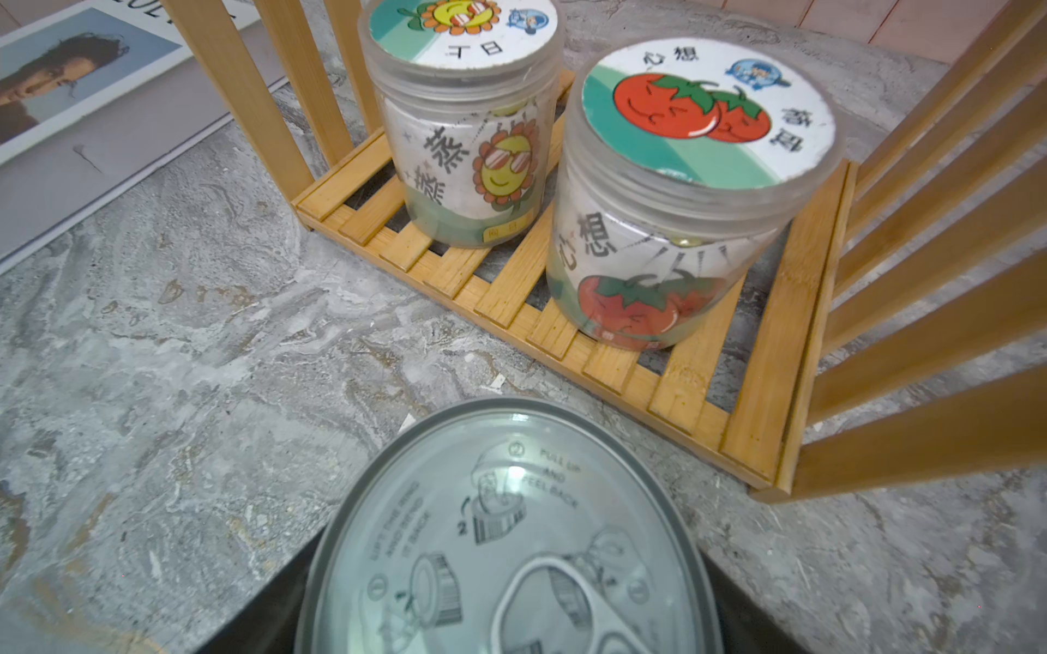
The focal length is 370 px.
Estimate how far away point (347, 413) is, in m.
0.183
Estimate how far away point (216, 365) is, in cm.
19.7
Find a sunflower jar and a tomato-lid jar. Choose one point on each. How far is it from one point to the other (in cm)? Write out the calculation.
Sunflower jar: pixel (463, 60), depth ≈ 13.1 cm
Tomato-lid jar: pixel (703, 144), depth ≈ 10.8 cm
Gap in the image plane ≈ 8.3 cm
Depth gap = 13.1 - 10.8 = 2.3 cm
Distance = √(gap in the image plane² + depth gap²) = √(8.3² + 2.3²) = 8.6 cm
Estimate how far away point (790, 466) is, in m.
0.148
